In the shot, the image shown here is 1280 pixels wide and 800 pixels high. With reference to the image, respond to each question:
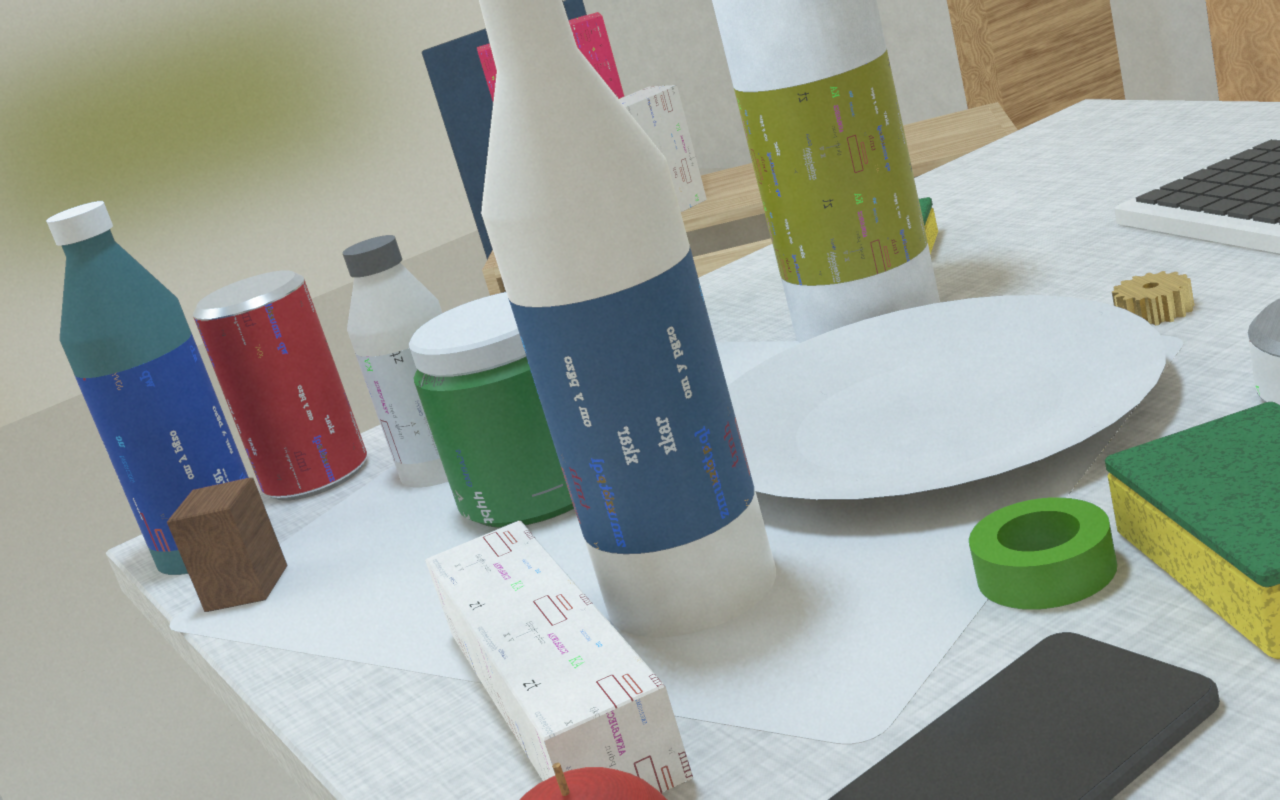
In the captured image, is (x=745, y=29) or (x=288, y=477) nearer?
(x=745, y=29)

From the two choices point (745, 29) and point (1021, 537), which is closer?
point (1021, 537)

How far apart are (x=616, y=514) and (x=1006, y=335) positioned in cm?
29.4

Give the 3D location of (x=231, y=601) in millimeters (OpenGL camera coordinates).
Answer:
(-207, -102, -795)

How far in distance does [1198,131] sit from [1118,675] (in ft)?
2.260

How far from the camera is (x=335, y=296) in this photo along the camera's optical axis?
5280mm

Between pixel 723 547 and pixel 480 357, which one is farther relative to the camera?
pixel 480 357

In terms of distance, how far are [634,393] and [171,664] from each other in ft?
8.442

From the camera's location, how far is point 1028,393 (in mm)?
767

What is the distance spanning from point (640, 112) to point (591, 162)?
1637 millimetres

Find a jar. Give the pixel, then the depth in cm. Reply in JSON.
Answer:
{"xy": [488, 416], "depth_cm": 76.5}

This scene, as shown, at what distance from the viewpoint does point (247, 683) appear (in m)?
0.715

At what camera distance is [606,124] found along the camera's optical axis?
0.591 m

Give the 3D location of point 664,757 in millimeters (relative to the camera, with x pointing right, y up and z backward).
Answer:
(9, -125, -546)

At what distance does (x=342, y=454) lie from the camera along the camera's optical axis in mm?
913

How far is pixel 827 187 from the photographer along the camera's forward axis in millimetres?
863

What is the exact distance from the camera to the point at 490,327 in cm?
77.4

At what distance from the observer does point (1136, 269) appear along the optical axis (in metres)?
0.895
